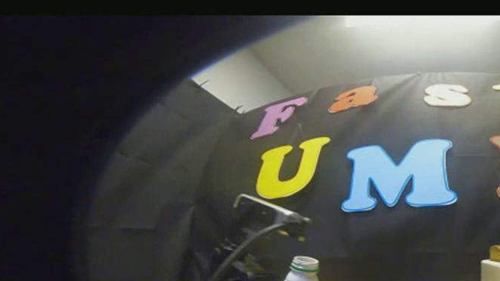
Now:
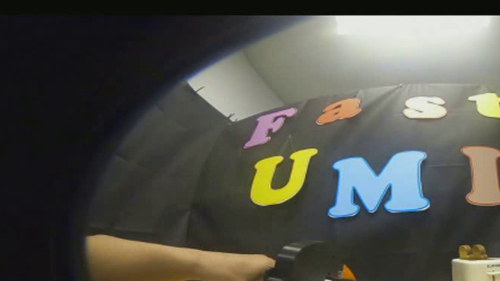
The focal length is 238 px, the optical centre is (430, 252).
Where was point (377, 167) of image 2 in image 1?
[396, 156]
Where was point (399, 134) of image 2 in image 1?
[420, 121]
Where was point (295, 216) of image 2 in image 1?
[305, 210]
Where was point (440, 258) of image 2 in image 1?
[467, 258]
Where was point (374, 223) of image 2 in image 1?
[393, 218]
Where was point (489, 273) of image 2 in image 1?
out of view
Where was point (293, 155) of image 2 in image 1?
[303, 145]
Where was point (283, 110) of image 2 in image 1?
[292, 100]
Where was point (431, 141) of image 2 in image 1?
[456, 129]
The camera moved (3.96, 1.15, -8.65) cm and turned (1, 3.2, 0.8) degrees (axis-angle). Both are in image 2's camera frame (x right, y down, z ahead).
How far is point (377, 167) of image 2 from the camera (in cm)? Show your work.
Match in image 1: (396, 156)
Lens distortion: too large to triangulate
Estimated depth ~ 80.7 cm
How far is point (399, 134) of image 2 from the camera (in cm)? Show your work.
Match in image 1: (420, 121)
Lens distortion: too large to triangulate
Estimated depth ~ 82.2 cm
